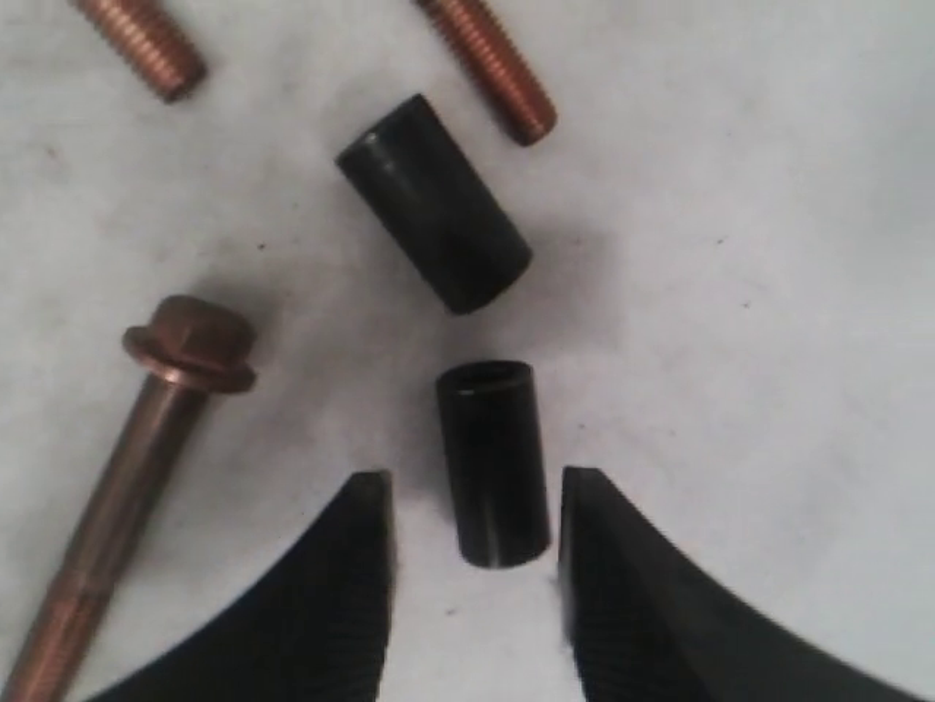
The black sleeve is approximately seventeen millimetres in width.
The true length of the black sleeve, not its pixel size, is thirty-eight millimetres.
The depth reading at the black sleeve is one hundred twenty-six millimetres.
